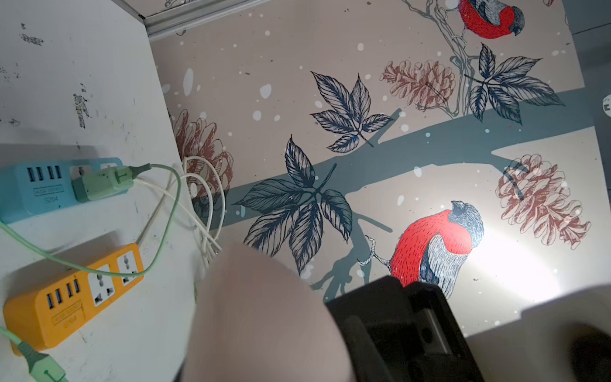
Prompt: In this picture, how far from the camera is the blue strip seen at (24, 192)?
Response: 24.5 centimetres

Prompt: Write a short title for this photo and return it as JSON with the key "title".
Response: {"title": "Two Power Strips Beside a Printed Surface"}

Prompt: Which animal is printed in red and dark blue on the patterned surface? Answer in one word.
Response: Bird

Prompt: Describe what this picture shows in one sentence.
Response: A blue and an orange power strip with green plugs and cables sit on a white surface at the left, next to a pale surface printed with birds, leaves and pine cones, with a blurry pale rounded shape and a black part in the foreground.

